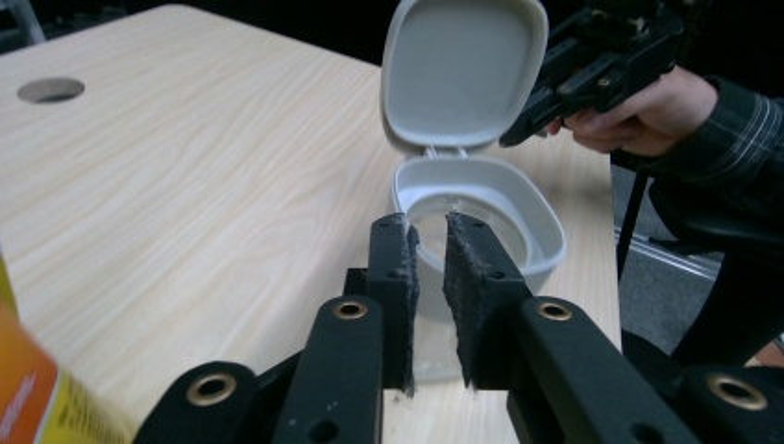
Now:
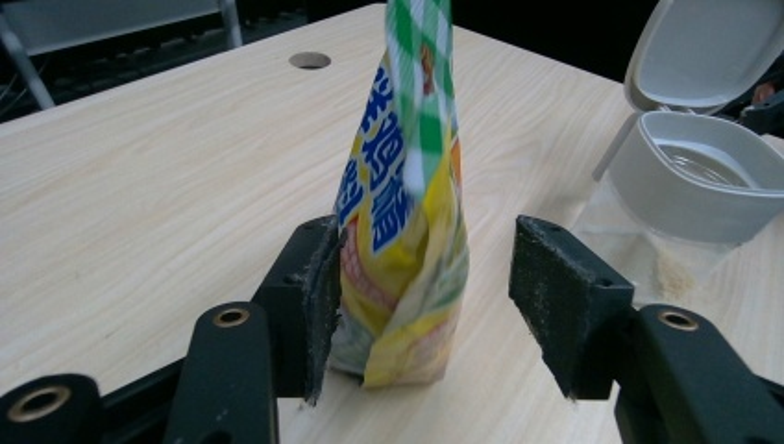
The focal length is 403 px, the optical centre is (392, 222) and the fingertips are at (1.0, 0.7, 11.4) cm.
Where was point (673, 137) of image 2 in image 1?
[448, 182]
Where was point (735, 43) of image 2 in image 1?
[489, 71]
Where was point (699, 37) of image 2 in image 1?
[449, 67]
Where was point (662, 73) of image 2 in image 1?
[419, 110]
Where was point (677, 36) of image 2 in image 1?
[422, 67]
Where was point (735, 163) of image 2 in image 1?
[512, 209]
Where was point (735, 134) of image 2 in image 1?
[507, 175]
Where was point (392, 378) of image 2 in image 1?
out of view
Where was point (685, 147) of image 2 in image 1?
[461, 192]
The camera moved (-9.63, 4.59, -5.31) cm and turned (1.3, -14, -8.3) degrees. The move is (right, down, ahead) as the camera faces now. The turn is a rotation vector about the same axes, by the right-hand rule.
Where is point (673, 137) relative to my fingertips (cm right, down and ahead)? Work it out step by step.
Match in image 1: (448, 182)
Lens distortion: small
Corrected for the turn = (448, 182) rotated by (-1.3, 14, 8.3) degrees = (559, 205)
Shift in x = 559 - 673 = -114 px
Pixels from centre = 559 - 392 = 167 px
Depth = (focal length * move right - pixels from centre * move ahead) / shift = (403 * (-9.63) - 167 * (-5.31)) / (-114) = (-3880.89 - (-886.77)) / (-114) = -2994.12 / (-114) = 26.3 cm
Right of the camera: about 18.6 cm
Down from the camera: about -5.6 cm
From the fingertips = (right, down, depth) - fingertips = (18.6, -5.6, 26.3) - (1.0, 0.7, 11.4) = (17.6, -6.3, 14.9) cm
Would the fingertips close on that exact spot? no
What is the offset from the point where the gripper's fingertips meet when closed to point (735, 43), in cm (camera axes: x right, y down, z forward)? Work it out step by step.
Match in image 1: (489, 71)
Lens distortion: small
Corrected for the turn = (489, 71) rotated by (-1.3, 14, 8.3) degrees = (624, 91)
Shift in x = 624 - 735 = -111 px
Pixels from centre = 624 - 392 = 232 px
Depth = (focal length * move right - pixels from centre * move ahead) / shift = (403 * (-9.63) - 232 * (-5.31)) / (-111) = (-3880.89 - (-1231.92)) / (-111) = -2648.97 / (-111) = 23.9 cm
Right of the camera: about 20.5 cm
Down from the camera: about -10.7 cm
From the fingertips = (right, down, depth) - fingertips = (20.5, -10.7, 23.9) - (1.0, 0.7, 11.4) = (19.5, -11.4, 12.5) cm
Would the fingertips close on that exact spot? no
